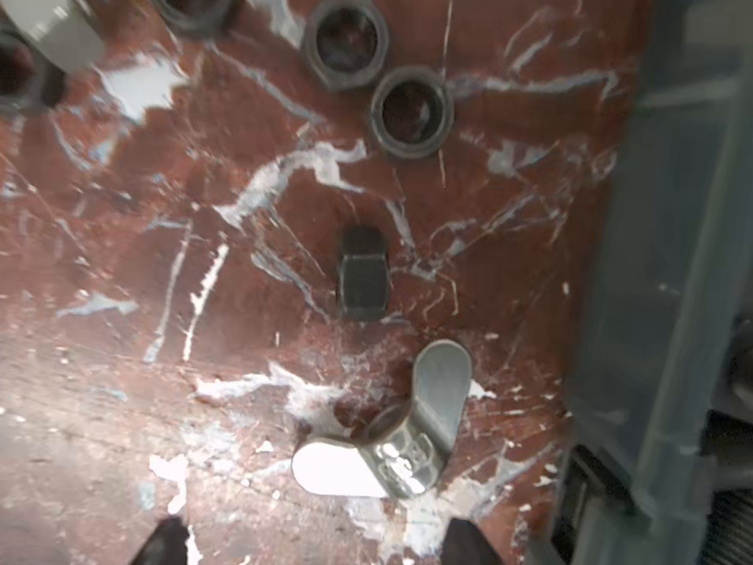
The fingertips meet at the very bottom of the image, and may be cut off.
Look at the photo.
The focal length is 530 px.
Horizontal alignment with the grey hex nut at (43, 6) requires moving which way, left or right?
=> left
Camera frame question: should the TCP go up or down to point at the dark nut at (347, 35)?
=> up
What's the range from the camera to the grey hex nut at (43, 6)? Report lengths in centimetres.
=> about 11.4 centimeters
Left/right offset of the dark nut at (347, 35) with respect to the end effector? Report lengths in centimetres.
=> right 0.7 centimeters
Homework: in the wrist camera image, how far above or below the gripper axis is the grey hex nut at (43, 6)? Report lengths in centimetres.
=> up 7.9 centimeters
